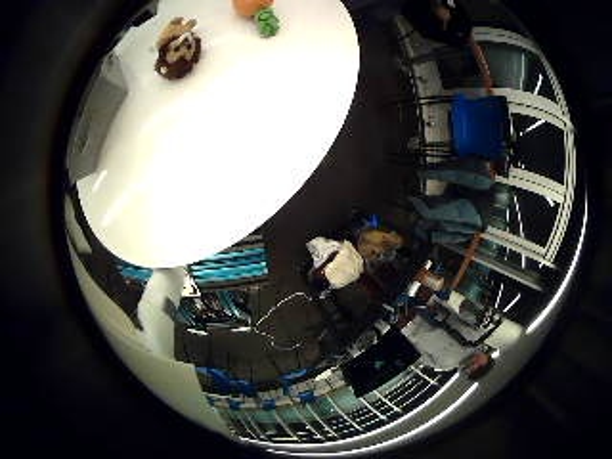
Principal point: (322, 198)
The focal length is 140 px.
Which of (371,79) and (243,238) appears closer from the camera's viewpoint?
(243,238)

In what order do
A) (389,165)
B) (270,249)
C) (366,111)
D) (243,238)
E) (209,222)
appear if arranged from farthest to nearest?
(389,165) > (366,111) > (270,249) > (243,238) > (209,222)

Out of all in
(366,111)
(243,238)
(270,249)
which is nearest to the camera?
(243,238)

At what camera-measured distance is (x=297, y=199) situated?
1.133 m

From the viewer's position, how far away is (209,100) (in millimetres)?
181

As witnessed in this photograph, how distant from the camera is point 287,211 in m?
1.118

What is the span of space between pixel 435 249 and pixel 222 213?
109.2cm

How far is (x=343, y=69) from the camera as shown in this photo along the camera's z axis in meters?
0.280

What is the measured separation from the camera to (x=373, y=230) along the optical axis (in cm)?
99.8

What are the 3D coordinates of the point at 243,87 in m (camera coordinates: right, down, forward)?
(-0.152, -0.201, 0.203)

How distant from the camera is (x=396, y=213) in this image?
6.025ft

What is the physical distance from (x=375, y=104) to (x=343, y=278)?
1.689 meters

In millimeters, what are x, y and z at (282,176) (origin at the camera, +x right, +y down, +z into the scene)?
(-87, -35, 282)

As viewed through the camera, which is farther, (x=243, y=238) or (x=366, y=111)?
(x=366, y=111)

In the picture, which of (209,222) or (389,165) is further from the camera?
(389,165)

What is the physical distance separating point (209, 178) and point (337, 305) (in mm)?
1182

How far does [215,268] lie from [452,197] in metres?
1.400

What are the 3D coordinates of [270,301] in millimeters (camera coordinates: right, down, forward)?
(-587, 1154, 1256)

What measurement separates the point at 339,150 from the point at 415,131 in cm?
135.1

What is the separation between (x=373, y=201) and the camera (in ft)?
5.066

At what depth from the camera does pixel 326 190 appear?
1.230 metres

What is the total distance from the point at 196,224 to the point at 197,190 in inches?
2.76

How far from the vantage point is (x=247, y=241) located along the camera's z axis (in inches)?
13.64
